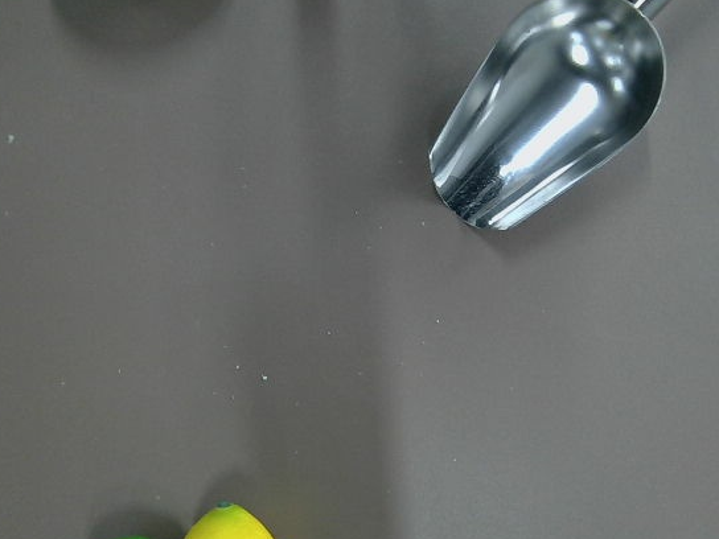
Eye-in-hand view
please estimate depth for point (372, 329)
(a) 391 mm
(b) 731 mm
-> a
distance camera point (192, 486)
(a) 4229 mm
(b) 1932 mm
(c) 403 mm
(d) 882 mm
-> c
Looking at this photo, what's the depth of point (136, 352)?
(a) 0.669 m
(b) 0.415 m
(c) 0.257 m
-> b
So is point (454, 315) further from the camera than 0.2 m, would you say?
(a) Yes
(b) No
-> a
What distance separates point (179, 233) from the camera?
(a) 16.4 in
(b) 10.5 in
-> a
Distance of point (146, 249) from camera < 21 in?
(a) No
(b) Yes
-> b
